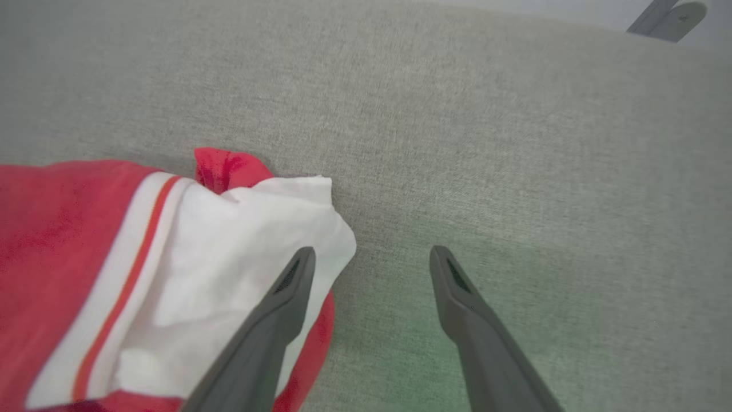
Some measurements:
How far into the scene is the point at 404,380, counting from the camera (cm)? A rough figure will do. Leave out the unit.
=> 15
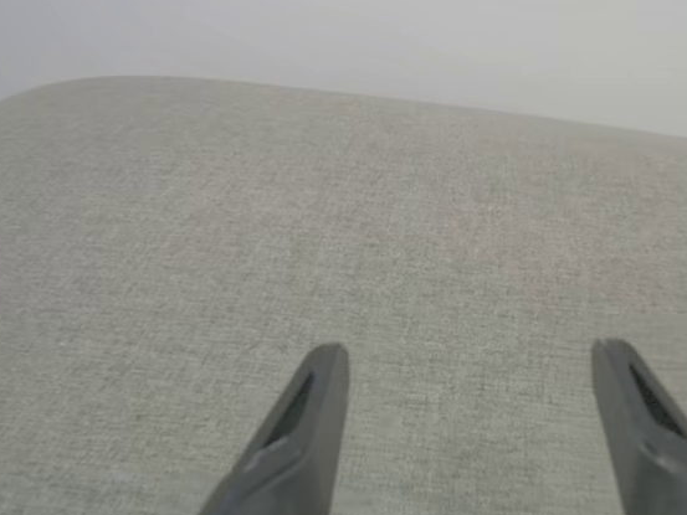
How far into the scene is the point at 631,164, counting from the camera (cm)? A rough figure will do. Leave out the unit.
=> 31
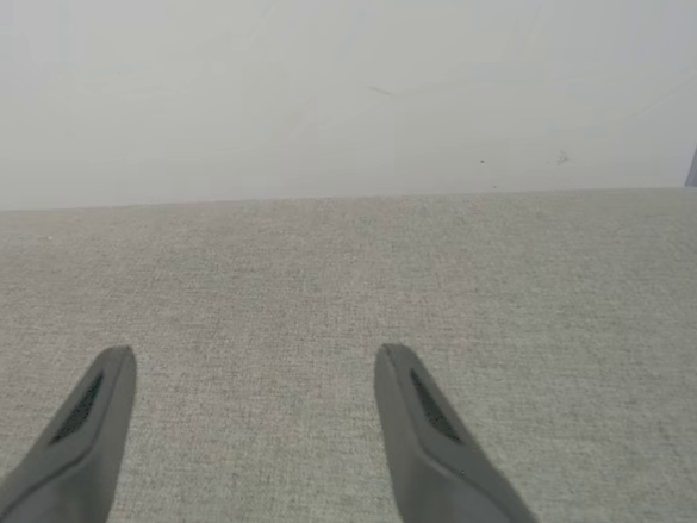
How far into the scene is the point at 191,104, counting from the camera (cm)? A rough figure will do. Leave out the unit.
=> 48
